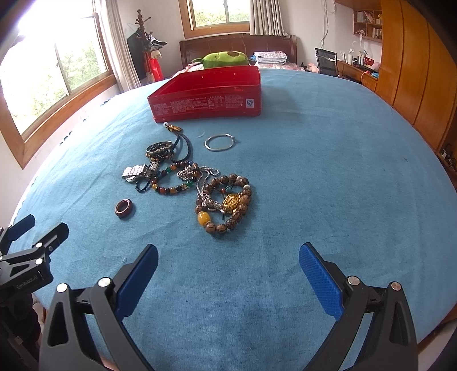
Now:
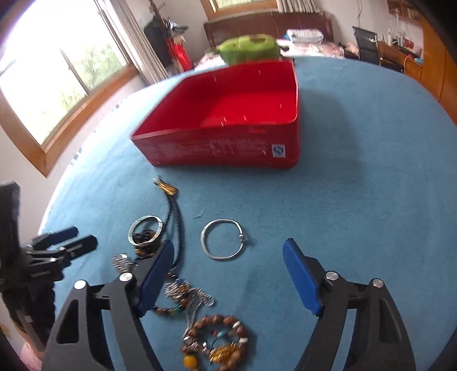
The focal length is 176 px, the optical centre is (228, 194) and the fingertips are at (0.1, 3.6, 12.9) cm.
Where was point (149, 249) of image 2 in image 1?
[165, 153]
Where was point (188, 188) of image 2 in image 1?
[190, 127]
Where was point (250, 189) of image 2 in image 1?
[233, 123]
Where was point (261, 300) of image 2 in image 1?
[251, 165]
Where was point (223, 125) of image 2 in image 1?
[218, 87]
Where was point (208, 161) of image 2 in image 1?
[203, 115]
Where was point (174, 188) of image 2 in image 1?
[179, 127]
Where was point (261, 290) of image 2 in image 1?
[250, 161]
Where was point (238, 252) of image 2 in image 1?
[231, 146]
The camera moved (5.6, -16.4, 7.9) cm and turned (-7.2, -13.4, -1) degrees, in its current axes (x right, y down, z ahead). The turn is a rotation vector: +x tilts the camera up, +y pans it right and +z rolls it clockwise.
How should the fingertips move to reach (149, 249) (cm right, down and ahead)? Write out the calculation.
In image 1: (165, 153)
Lens distortion: too large to triangulate
Depth by eye ≈ 18.9 cm
Right of the camera ≈ -9.5 cm
Down from the camera ≈ 6.6 cm
From the fingertips = (right, down, depth) − fingertips = (-9.5, 6.6, 18.9) − (0.1, 3.6, 12.9) = (-9.6, 3.0, 6.0) cm
If I closed now, would that point be between the fingertips? no
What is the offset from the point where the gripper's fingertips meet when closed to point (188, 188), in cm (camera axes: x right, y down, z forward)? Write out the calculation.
In image 1: (190, 127)
Lens distortion: too large to triangulate
Depth by eye ≈ 23.0 cm
Right of the camera = (x − centre x) × depth / focal length = (188 − 228) × 23.0 / 176 = -5.2 cm
Down from the camera = (y − centre y) × depth / focal length = (188 − 194) × 23.0 / 176 = -0.8 cm
From the fingertips = (right, down, depth) − fingertips = (-5.2, -0.8, 23.0) − (0.1, 3.6, 12.9) = (-5.3, -4.4, 10.1) cm
If I closed now, would that point be between the fingertips? no
